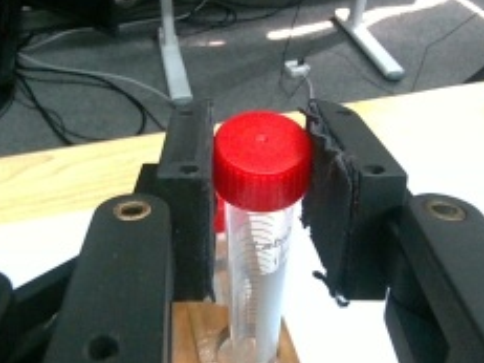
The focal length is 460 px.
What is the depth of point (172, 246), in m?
0.07
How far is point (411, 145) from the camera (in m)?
0.41
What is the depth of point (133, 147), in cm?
40.3
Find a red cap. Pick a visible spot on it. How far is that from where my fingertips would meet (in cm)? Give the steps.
Where the fingertips would meet: at (256, 155), depth ≈ 11.4 cm
Red cap: at (262, 143), depth ≈ 8.7 cm
Forward = object depth − fingertip depth = 8.7 − 11.4 = -2.7 cm
Right of the fingertips ≈ -0.1 cm
Down from the fingertips ≈ -0.4 cm
Straight-line distance = √(forward² + right² + down²) = √((-2.7)² + (-0.1)² + (-0.4)²) = 2.7 cm
